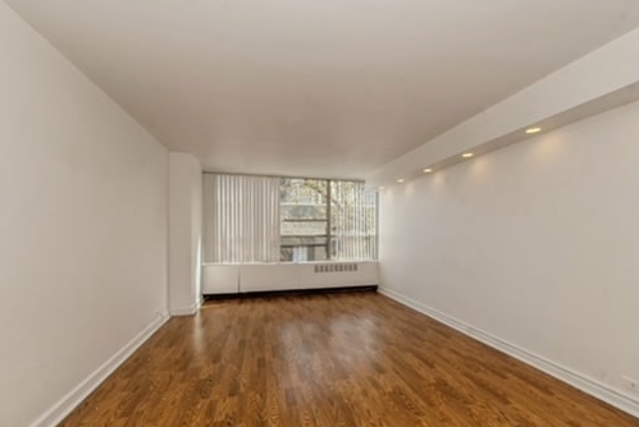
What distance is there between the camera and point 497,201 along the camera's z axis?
3754mm

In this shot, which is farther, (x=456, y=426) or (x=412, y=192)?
(x=412, y=192)

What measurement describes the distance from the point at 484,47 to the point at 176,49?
2087 millimetres

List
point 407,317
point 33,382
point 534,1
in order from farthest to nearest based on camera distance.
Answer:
point 407,317 → point 33,382 → point 534,1

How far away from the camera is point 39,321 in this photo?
7.37 feet

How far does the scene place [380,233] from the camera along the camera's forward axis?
723 centimetres

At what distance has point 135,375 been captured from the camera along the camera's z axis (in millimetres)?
3199

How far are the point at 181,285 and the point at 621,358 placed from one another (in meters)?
5.36

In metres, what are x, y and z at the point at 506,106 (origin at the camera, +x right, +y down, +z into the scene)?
(1.80, -1.03, 3.08)

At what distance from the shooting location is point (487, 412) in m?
2.37

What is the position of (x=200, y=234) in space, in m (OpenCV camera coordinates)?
(-2.20, 0.40, 6.47)

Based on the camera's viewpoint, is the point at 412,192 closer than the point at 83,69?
No

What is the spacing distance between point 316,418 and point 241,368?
1.17 m

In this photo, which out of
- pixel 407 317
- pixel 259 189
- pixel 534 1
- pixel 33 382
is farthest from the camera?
pixel 259 189

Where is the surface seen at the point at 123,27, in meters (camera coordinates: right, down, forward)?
(-1.17, -1.12, 2.11)

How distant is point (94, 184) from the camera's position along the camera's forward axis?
2.94 meters

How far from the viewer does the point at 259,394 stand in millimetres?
2760

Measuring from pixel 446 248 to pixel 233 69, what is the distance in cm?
367

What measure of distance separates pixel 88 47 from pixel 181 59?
575 mm

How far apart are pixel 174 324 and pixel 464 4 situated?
502 centimetres

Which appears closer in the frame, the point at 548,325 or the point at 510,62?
the point at 510,62

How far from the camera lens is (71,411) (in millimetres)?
2559

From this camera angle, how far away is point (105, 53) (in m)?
2.43
